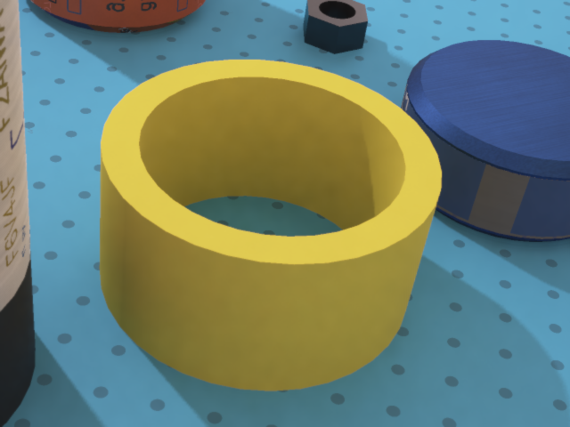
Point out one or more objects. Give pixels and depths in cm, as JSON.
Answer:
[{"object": "nut", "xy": [335, 25], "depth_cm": 41.2}]

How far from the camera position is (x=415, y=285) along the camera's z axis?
31.3cm

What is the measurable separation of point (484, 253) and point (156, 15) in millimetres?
171

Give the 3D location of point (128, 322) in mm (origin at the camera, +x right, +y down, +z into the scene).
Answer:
(-44, 31, 278)

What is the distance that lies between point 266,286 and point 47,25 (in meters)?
0.211

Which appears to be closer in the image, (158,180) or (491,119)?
(158,180)

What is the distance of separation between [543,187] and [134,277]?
0.452 feet

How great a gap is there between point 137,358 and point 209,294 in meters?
0.038

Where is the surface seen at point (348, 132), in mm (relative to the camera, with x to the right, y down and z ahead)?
(20, -26, 310)

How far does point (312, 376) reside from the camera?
27.2 centimetres

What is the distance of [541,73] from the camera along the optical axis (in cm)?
35.9

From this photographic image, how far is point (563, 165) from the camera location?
1.036 feet

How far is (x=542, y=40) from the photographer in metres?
0.455

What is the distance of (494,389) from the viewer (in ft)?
0.929

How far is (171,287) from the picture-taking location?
25.6 cm

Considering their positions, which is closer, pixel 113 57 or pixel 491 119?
pixel 491 119

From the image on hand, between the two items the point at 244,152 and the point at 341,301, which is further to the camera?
the point at 244,152

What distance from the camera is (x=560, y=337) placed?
303 millimetres
